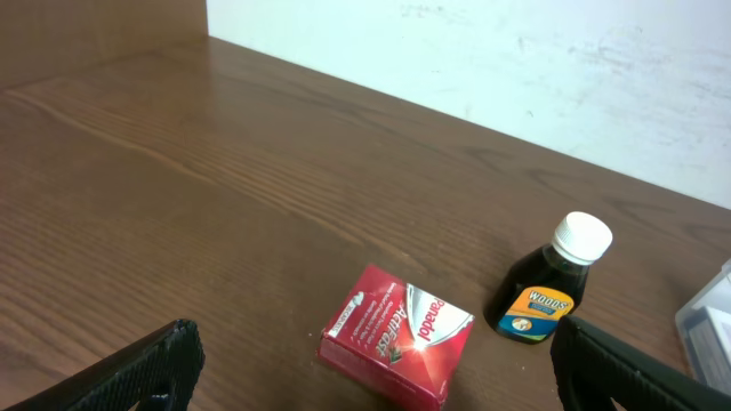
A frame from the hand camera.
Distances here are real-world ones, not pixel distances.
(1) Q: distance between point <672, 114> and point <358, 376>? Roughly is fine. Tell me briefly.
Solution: Between point <672, 114> and point <358, 376>, the distance is 545 mm.
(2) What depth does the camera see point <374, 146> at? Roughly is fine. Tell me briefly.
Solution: Measured from the camera, point <374, 146> is 487 mm away.
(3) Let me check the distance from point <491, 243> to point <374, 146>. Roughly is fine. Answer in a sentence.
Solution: In the real scene, point <491, 243> and point <374, 146> are separated by 198 mm, point to point.
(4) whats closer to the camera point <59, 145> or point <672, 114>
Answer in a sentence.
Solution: Between point <59, 145> and point <672, 114>, the one more in the foreground is point <59, 145>.
